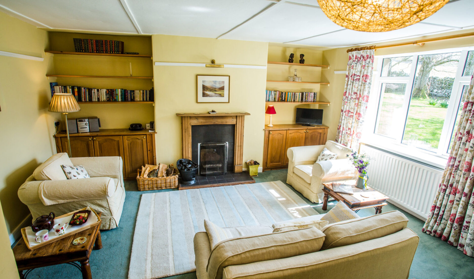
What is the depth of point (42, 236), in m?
2.004
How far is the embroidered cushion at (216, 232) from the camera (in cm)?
186.9
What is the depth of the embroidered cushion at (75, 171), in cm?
296.1
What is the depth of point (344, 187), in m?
3.178
